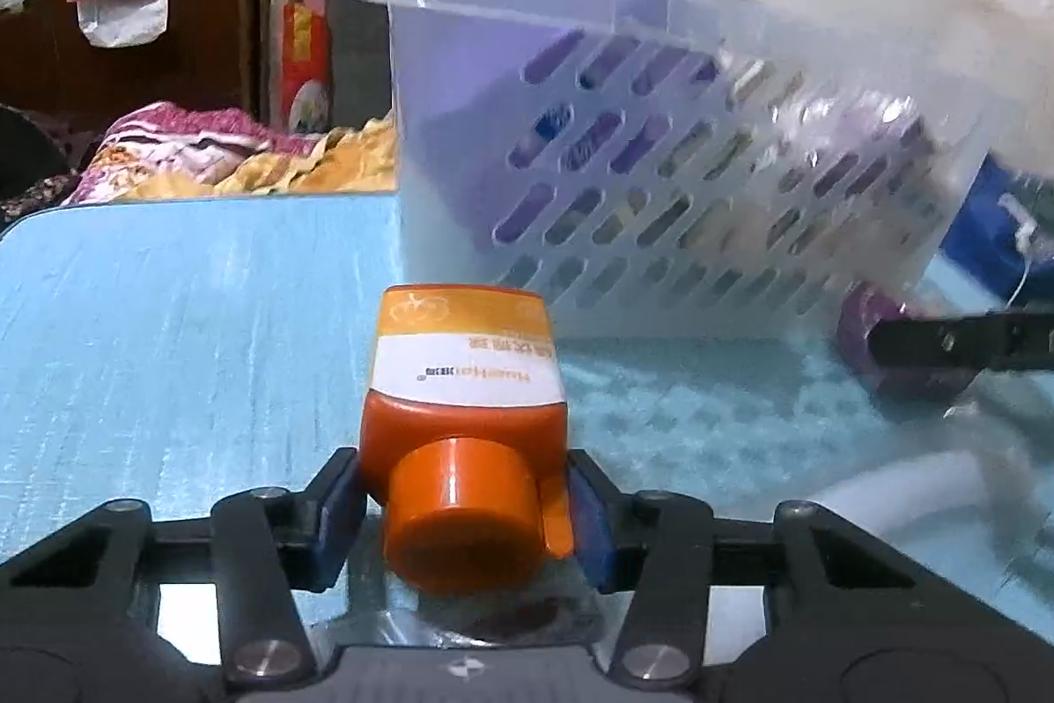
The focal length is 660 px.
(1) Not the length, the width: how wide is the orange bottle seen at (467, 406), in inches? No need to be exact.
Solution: About 2 in.
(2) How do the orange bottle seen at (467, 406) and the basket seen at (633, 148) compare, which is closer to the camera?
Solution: The orange bottle.
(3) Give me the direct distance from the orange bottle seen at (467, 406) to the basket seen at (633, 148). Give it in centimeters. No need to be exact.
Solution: About 11 cm.
